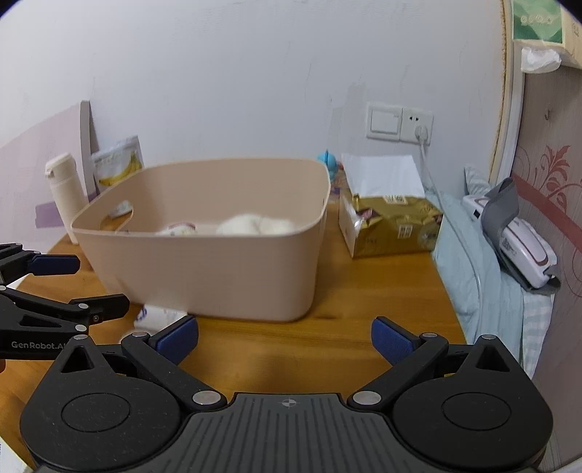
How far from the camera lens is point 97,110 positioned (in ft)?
1.867

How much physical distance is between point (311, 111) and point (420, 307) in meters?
0.506

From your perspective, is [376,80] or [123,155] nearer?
[123,155]

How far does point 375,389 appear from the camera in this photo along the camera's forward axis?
0.202 feet

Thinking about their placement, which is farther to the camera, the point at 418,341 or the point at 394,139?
the point at 394,139

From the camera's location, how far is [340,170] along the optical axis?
0.624m

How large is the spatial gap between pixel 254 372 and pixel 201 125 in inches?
24.02

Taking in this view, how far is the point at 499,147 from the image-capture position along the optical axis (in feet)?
1.771

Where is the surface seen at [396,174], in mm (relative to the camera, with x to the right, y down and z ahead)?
(165, -126, 383)

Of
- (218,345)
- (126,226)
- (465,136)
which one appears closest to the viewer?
(218,345)

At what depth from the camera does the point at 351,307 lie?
0.295 m

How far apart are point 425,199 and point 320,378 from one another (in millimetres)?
290

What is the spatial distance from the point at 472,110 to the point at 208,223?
0.694 meters

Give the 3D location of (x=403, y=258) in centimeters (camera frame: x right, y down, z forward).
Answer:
(16.1, 0.4, 36.0)

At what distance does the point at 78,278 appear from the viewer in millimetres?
345

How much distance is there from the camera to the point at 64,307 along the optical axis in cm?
12.9

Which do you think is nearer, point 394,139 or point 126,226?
point 126,226

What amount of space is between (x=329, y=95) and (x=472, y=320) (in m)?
0.548

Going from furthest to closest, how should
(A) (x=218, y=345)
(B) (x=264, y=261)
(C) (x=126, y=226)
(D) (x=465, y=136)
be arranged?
(D) (x=465, y=136)
(C) (x=126, y=226)
(A) (x=218, y=345)
(B) (x=264, y=261)

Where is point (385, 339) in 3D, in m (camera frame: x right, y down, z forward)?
(0.045, 0.039, 0.116)

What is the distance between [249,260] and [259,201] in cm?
20.1

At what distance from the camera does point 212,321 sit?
0.281m

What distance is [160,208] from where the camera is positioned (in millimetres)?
415
